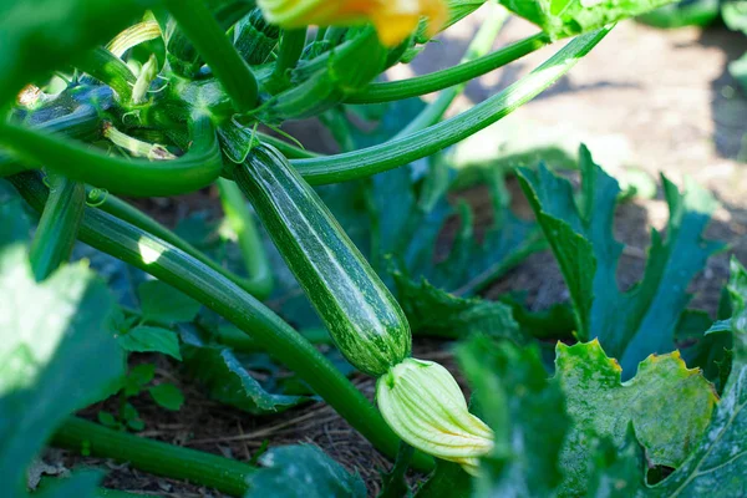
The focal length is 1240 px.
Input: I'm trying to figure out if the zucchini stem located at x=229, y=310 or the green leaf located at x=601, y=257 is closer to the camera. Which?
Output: I'd say the zucchini stem.
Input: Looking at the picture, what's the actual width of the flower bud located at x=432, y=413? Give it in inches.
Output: 1.7 inches wide.
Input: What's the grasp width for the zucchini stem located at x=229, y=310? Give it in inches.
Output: Looks like 0.8 inches.
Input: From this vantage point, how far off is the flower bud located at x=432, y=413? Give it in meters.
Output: It's 0.699 meters away.
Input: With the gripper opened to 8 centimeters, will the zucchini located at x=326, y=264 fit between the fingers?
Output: yes
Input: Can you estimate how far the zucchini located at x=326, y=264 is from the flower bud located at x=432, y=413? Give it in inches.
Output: The distance is about 4.3 inches.
